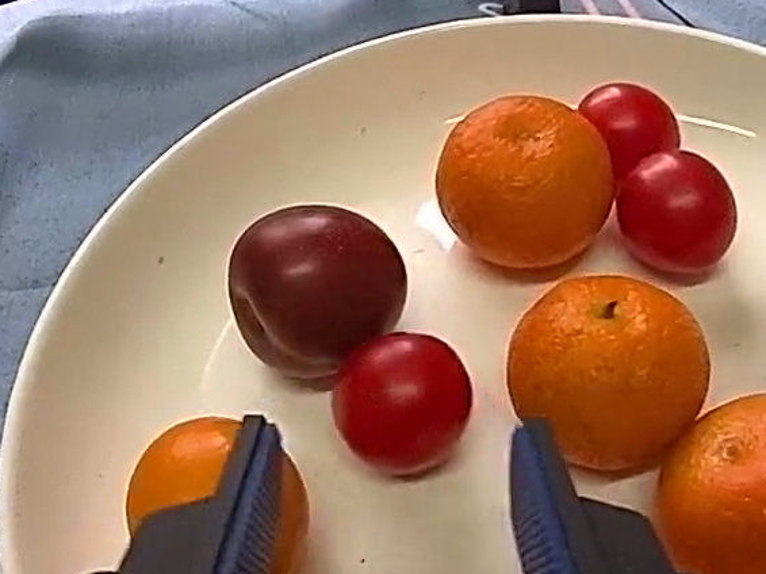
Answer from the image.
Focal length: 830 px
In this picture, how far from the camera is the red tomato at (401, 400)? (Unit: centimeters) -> 17.2
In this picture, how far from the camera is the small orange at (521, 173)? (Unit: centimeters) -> 19.8
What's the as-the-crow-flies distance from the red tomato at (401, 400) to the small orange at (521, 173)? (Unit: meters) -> 0.063
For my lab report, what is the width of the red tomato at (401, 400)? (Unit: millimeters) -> 29
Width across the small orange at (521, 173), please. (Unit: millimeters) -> 45
